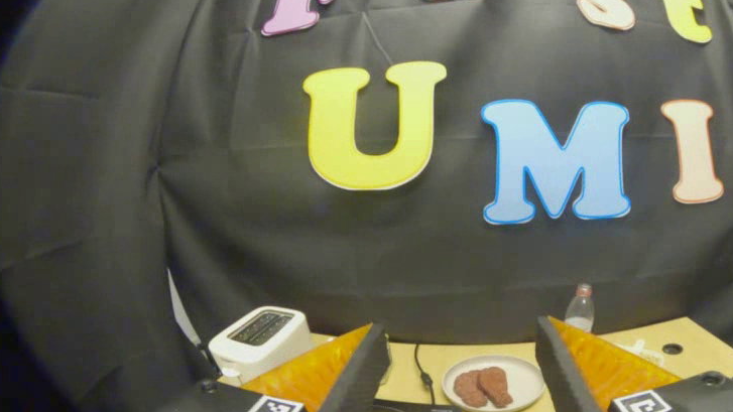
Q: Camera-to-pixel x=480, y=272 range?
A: I'd say 27.0in.
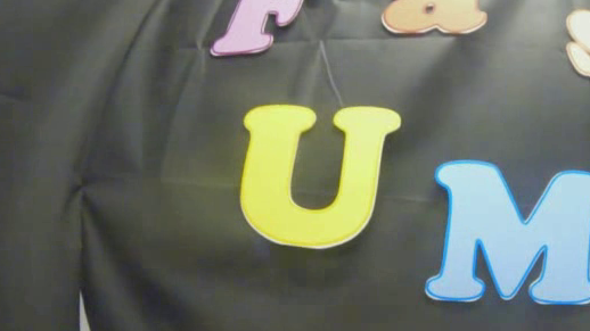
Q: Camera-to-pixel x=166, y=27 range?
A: I'd say 41.2in.
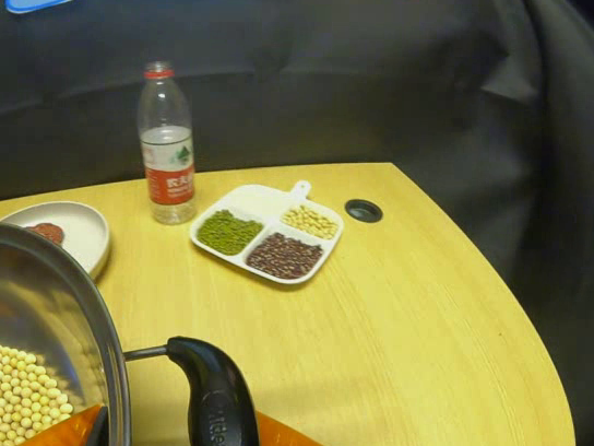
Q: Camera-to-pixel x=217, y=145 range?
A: I'd say 20.3in.
